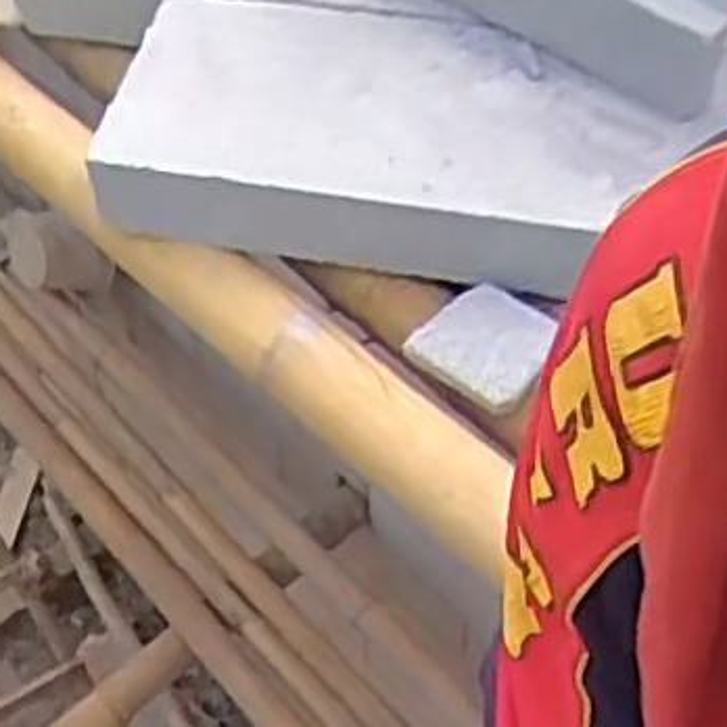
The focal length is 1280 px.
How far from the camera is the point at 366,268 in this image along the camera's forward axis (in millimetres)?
942

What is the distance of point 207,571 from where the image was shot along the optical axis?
2647 millimetres

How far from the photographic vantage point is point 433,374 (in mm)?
897

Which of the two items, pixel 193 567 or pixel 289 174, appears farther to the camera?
pixel 193 567

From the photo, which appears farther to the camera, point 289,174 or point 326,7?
point 326,7

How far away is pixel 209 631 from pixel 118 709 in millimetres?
254

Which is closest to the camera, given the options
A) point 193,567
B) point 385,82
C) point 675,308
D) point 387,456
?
point 675,308

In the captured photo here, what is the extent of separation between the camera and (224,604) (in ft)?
8.648

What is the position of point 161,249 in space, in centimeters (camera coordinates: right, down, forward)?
(-15.2, -8.6, 95.8)

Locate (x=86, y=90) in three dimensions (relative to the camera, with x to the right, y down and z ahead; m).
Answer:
(-0.252, -0.248, 1.150)

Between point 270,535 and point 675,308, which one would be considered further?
point 270,535

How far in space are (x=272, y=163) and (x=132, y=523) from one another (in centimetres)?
193.2

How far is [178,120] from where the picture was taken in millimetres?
918

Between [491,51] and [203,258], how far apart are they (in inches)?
10.32

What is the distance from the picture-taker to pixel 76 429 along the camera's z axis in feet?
9.549

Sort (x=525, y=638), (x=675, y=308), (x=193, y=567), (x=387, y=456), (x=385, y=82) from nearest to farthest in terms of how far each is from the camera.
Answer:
1. (x=675, y=308)
2. (x=525, y=638)
3. (x=387, y=456)
4. (x=385, y=82)
5. (x=193, y=567)

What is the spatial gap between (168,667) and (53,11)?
1.902 m

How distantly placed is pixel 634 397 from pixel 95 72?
96.9 centimetres

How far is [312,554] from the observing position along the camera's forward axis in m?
2.739

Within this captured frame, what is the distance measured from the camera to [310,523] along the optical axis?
277.1 cm

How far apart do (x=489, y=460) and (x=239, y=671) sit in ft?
6.040

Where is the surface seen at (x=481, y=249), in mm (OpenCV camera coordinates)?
(81, -79, 901)

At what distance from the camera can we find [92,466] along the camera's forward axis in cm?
278.5
